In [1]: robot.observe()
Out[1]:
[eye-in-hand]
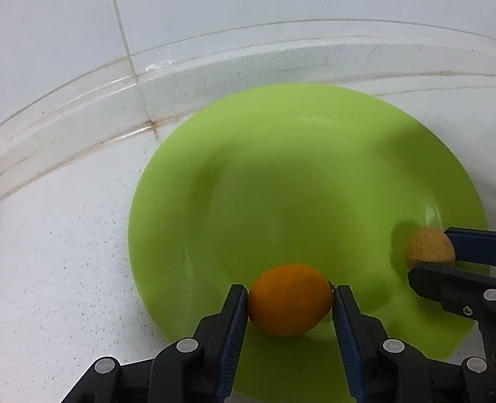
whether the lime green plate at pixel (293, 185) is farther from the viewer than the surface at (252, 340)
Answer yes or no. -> Yes
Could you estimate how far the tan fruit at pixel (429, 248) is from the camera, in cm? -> About 11.7 cm
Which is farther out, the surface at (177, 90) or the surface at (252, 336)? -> The surface at (177, 90)
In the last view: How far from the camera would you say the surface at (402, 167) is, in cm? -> About 17.3 cm
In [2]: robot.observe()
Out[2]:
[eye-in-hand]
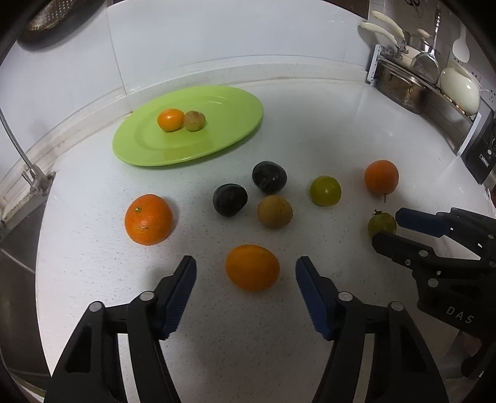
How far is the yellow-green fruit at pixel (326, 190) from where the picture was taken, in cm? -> About 15.0 cm
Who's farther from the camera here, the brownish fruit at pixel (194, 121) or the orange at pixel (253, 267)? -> The brownish fruit
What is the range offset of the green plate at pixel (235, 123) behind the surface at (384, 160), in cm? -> About 7.1 cm
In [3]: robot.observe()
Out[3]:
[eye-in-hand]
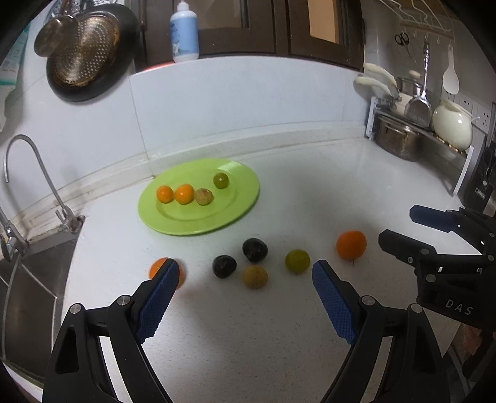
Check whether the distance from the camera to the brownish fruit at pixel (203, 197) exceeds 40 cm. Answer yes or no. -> No
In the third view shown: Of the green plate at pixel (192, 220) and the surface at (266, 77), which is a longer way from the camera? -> The surface at (266, 77)
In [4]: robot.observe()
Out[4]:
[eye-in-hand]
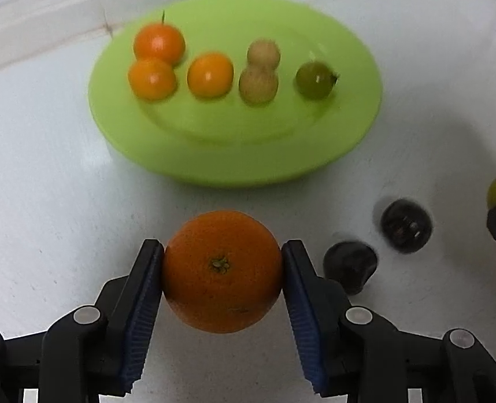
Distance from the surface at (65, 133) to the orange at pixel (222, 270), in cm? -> About 19.5 cm
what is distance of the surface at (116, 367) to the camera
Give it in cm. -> About 6.7 cm
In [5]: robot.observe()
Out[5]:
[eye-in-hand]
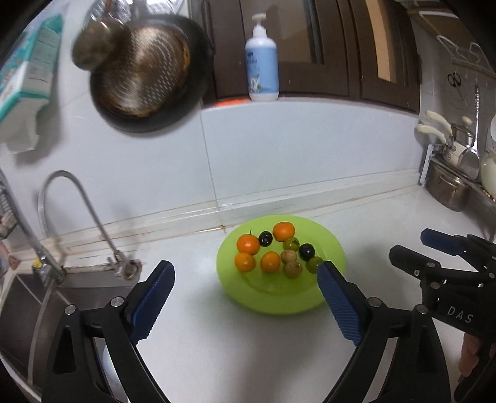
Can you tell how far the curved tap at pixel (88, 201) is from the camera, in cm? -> About 23.6 cm
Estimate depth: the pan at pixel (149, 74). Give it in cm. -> About 20.1 cm
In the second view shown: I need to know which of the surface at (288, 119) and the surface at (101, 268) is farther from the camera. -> The surface at (288, 119)
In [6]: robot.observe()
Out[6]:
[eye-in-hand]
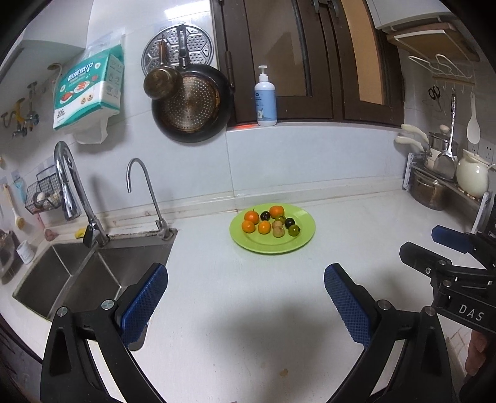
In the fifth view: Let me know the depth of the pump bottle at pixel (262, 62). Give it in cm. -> About 26.1 cm
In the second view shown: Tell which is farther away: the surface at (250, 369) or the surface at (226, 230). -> The surface at (226, 230)
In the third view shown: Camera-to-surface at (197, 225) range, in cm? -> About 25.9 cm
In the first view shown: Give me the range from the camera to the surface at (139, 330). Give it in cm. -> About 13.5 cm
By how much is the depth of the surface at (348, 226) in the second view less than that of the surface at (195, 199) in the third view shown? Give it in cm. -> 16.6 cm
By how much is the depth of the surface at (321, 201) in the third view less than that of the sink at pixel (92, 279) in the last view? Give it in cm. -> 8.6 cm
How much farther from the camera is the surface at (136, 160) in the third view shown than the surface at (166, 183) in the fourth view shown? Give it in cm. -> 16.4 cm
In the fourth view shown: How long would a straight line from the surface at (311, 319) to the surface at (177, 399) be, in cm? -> About 10.5 cm
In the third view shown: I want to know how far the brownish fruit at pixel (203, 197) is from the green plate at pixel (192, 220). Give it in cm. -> About 4.2 cm
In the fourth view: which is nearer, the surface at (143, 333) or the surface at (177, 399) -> The surface at (143, 333)
